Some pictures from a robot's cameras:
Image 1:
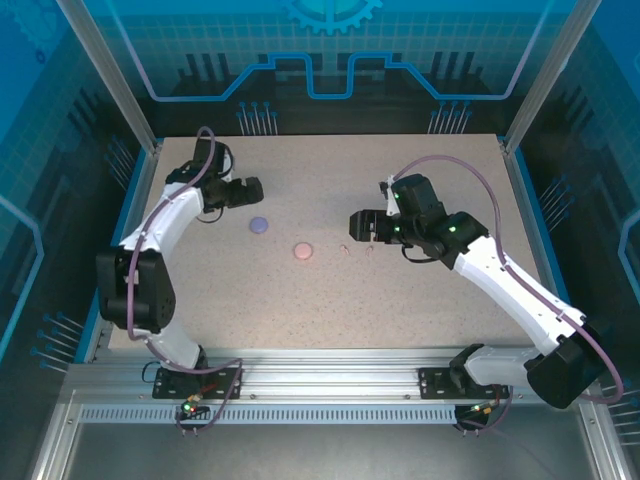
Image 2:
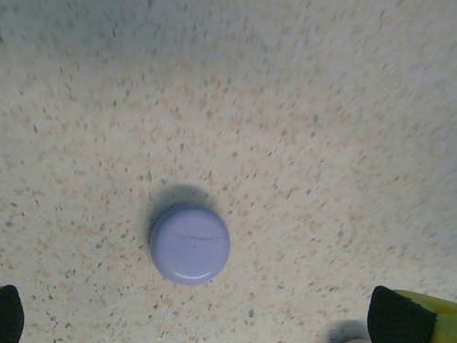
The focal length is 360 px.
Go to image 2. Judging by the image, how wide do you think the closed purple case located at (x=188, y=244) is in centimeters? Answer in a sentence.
A gripper closing on the closed purple case located at (x=188, y=244) needs an opening of about 5.0 cm.
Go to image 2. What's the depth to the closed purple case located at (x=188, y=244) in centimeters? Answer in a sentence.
From where the picture was taken, the closed purple case located at (x=188, y=244) is about 21.3 cm away.
